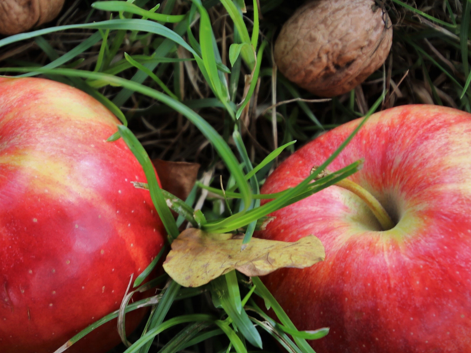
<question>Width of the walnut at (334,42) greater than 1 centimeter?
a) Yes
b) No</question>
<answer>a</answer>
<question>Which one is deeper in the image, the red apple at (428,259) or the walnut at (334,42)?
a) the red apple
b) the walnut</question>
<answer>b</answer>
